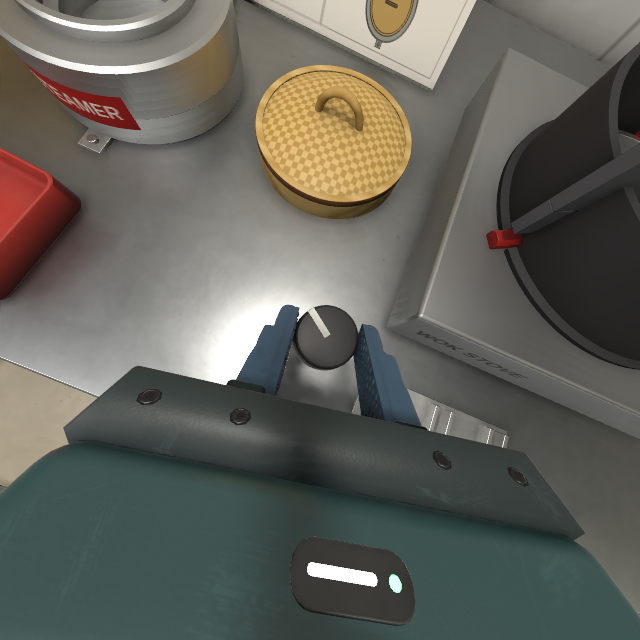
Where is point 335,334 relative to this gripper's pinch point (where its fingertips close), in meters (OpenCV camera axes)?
(0.005, 0.003, -0.011)

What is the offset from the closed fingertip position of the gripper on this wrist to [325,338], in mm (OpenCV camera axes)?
(-1, 5, -12)

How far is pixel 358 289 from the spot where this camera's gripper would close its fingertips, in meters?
0.117

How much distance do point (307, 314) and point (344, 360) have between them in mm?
34

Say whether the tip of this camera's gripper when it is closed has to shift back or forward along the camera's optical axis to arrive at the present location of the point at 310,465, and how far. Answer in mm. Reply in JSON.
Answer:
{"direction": "back", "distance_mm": 102}

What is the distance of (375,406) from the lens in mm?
94

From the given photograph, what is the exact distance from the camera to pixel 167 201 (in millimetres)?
248

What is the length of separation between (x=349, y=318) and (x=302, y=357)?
36 mm

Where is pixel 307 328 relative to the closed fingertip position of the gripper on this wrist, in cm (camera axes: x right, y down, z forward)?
(-1.2, -0.1, -1.2)

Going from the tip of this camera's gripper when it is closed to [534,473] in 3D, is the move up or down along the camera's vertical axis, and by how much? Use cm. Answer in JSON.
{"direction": "down", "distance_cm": 3.5}

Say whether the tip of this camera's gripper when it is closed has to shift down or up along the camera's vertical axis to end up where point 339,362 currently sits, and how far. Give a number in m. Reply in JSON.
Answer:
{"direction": "down", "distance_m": 0.019}

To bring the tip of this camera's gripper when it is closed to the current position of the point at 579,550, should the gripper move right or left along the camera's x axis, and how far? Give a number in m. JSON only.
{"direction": "right", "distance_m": 0.048}

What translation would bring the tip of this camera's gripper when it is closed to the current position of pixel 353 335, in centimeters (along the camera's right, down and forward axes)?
(1.5, 0.4, -0.9)

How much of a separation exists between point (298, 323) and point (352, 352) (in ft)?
0.118

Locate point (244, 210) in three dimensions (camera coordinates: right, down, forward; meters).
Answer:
(-0.080, -0.116, 0.256)

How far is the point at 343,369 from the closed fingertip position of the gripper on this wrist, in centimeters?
10.1

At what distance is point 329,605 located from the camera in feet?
0.108

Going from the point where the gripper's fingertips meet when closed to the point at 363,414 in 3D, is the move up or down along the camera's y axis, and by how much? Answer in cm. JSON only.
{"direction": "down", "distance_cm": 3.6}

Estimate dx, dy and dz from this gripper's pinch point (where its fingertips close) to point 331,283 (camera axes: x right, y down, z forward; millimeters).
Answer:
(8, -44, 102)

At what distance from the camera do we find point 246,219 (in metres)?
0.255
